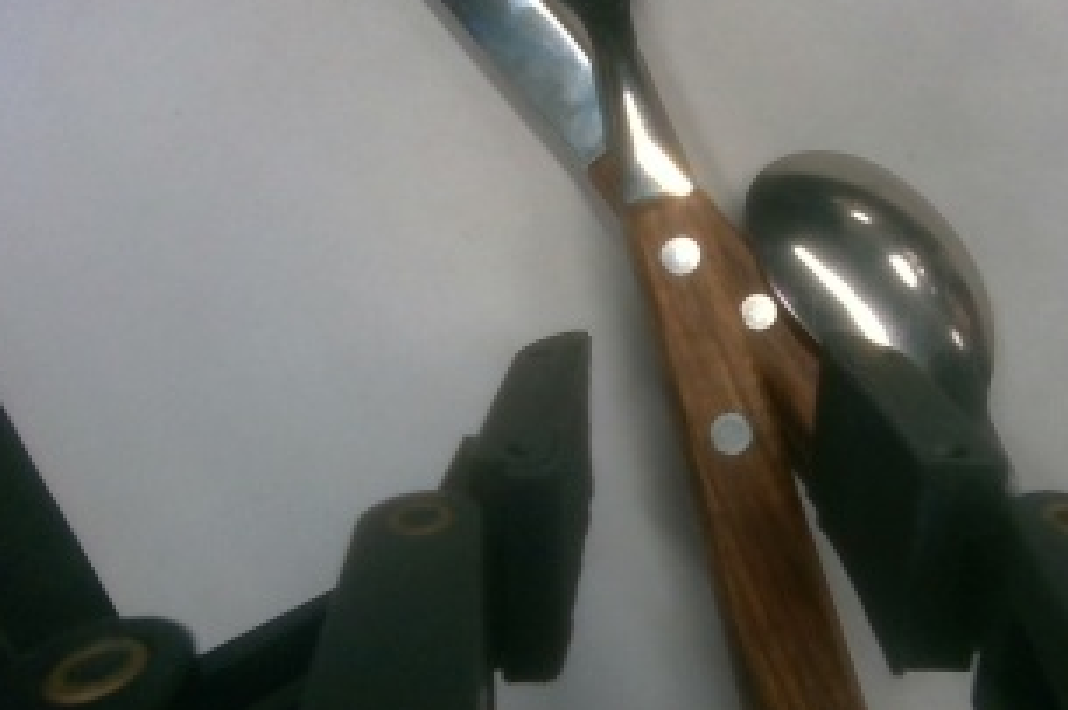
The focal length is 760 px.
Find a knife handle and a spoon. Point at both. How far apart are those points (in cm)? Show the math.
Knife handle: at (723, 358), depth ~ 11.0 cm
Spoon: at (866, 260), depth ~ 12.7 cm
Difference in the image plane ~ 3.1 cm
Depth difference = 12.7 - 11.0 = 1.7 cm
Total distance = sqrt(difference in the image plane**2 + depth difference**2) = sqrt(3.1**2 + 1.7**2) = 3.5 cm
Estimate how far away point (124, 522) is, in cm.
12.5
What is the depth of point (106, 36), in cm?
13.9
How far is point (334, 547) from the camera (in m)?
0.12
